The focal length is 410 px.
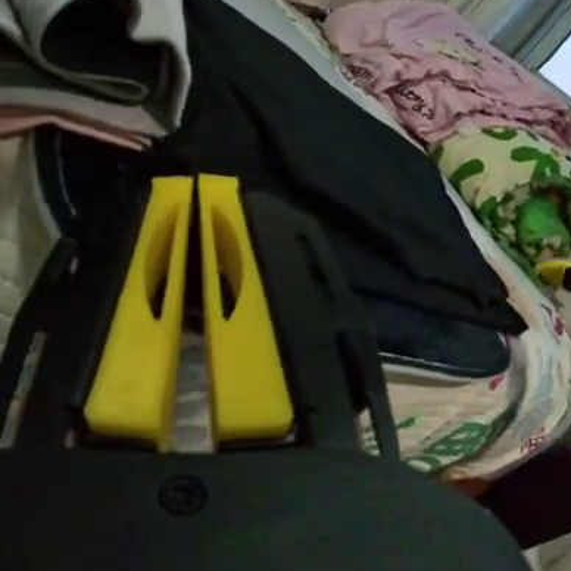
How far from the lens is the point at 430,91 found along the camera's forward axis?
1.690 metres

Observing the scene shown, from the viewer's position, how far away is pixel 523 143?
160.5 cm

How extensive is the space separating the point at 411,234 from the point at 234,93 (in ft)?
0.905

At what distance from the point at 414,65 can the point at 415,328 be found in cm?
171.1

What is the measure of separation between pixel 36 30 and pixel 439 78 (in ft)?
6.450

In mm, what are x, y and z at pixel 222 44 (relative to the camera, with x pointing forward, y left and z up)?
(466, 72, 307)

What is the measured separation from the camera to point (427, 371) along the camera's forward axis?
432mm

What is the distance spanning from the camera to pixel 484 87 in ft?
5.695

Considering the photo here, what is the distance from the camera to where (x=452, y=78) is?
1.702 meters

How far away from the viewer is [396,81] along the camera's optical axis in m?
1.679

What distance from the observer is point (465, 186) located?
1.595 meters

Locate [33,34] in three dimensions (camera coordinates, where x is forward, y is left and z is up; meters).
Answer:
(0.125, 0.102, 0.100)

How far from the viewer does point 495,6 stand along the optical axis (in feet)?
8.138

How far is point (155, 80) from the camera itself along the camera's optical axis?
20.4cm

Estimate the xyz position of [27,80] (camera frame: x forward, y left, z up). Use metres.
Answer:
(0.152, 0.121, 0.093)
